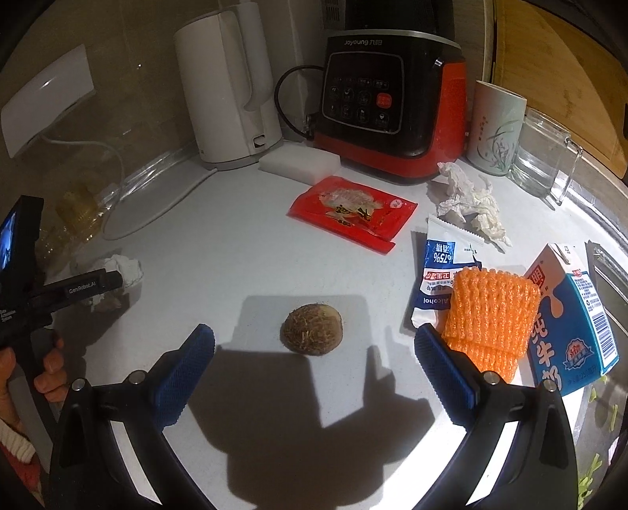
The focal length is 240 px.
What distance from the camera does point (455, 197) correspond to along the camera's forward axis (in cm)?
20.6

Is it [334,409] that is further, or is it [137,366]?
[137,366]

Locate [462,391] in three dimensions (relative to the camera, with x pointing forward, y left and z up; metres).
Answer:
(0.061, -0.050, -0.046)

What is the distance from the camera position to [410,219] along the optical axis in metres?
0.234

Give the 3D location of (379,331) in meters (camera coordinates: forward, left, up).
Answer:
(0.160, -0.046, -0.053)

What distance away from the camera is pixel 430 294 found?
6.45 inches

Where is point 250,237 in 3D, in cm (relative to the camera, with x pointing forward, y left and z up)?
(23.7, 6.3, 1.7)

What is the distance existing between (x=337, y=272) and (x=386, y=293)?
0.144 ft

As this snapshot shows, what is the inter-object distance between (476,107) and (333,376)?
0.380 m

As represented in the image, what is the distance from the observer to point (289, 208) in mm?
259

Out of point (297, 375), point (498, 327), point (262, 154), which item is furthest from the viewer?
point (262, 154)

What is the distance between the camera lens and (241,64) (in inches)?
9.34

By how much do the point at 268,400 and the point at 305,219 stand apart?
0.171 meters

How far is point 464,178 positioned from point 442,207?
63 millimetres

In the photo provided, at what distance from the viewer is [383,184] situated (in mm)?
280

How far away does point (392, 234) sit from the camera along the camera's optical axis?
0.217m

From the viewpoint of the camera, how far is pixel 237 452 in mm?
109

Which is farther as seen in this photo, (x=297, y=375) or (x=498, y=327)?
(x=297, y=375)

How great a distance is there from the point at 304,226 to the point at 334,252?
46mm

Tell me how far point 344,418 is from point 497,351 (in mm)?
105

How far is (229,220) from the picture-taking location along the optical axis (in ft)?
0.854

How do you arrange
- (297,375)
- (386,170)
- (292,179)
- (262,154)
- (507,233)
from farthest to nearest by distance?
(262,154) → (292,179) → (386,170) → (507,233) → (297,375)

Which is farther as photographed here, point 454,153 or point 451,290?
point 454,153
